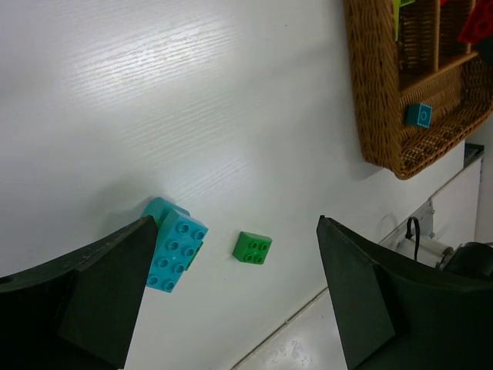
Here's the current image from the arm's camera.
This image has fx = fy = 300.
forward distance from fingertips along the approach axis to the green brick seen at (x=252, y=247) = 9.1 cm
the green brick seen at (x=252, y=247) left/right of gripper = right
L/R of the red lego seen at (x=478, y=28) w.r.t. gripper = right
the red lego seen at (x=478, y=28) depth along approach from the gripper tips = 22.1 cm
